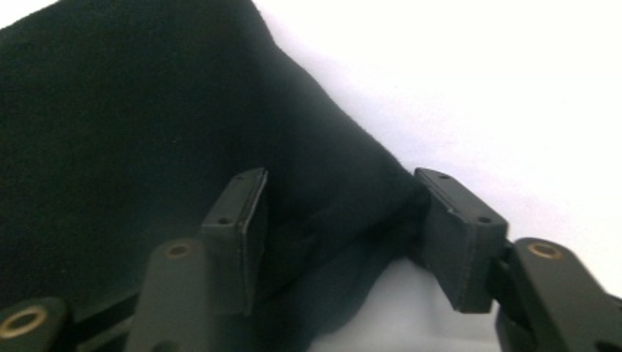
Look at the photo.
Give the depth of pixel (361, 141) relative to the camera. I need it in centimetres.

10.2 cm

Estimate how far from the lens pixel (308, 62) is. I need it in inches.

5.9 in

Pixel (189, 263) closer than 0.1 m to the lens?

Yep

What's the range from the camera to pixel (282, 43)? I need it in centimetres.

15.6 cm

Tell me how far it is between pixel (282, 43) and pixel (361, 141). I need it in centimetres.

8.2 cm

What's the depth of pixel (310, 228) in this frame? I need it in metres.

0.097 m

